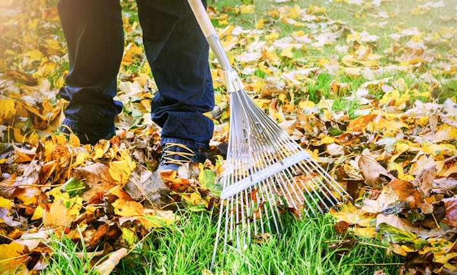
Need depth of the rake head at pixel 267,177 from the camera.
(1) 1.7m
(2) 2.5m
(1)
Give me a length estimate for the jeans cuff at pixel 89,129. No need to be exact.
0.2m
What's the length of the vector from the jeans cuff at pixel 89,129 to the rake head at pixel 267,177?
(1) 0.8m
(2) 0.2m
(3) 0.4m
(1)
